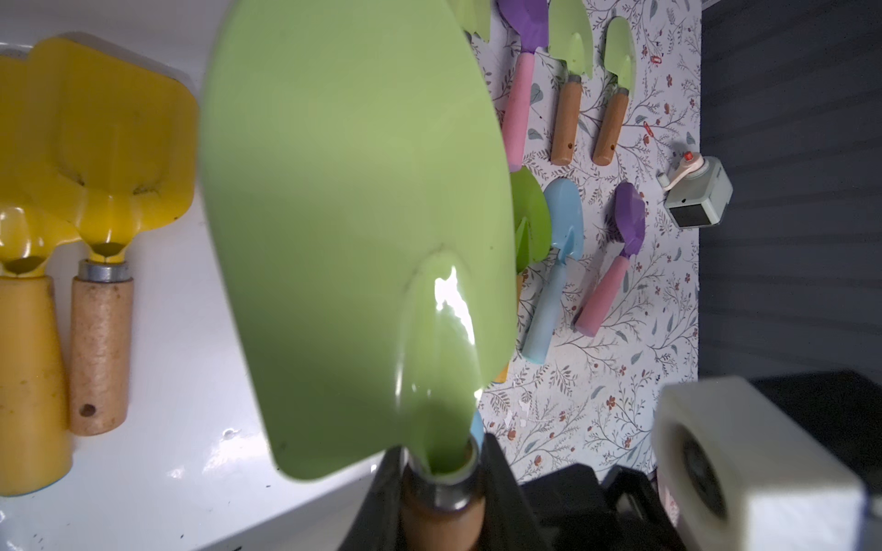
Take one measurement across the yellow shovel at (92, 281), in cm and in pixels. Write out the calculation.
Real span ≈ 18.2 cm
Endpoints: (76, 433), (118, 58)
Span in pixels = √((118 − 76)² + (433 − 58)²) = 377 px
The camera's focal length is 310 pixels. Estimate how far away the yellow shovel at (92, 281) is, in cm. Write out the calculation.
Distance from the camera = focal length × real span / span in pixels = 310 × 18.2 / 377 = 15.0 cm
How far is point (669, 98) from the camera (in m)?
0.465
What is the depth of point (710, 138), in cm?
53.8
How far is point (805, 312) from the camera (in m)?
0.458
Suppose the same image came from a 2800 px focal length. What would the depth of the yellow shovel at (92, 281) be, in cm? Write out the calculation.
Distance from the camera = focal length × real span / span in pixels = 2800 × 18.2 / 377 = 135.2 cm
